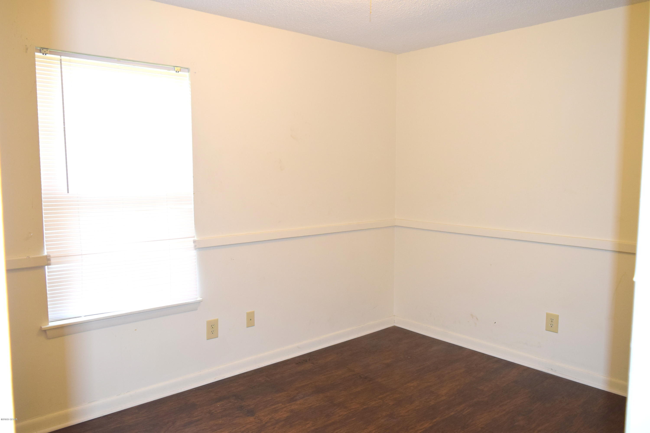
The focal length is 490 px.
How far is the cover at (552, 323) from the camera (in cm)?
345.7
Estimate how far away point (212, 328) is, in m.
3.321
